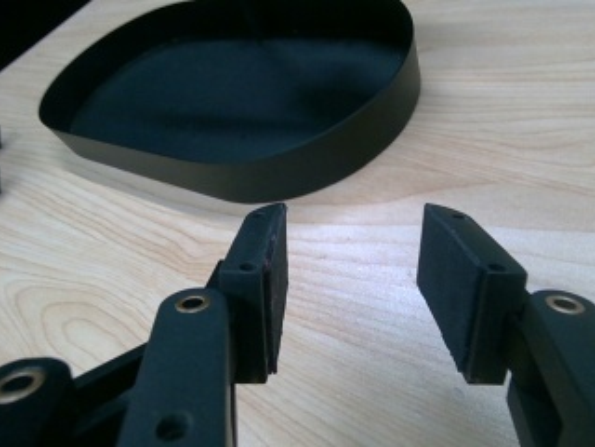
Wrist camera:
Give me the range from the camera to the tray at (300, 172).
0.186 m
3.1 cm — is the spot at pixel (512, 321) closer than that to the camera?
no
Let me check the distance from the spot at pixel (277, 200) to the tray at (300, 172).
0.022 m
